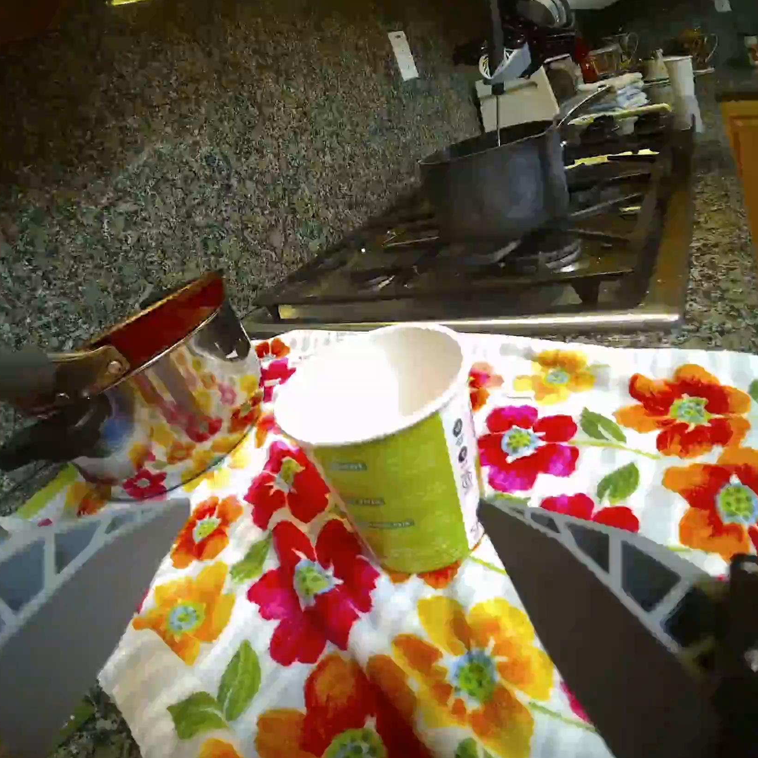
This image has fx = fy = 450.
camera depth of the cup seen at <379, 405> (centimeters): 22.7
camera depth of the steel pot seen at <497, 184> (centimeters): 40.1
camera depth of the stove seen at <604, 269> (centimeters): 33.3
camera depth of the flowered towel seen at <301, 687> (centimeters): 17.9
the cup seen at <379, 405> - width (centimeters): 6.6
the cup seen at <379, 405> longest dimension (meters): 0.114
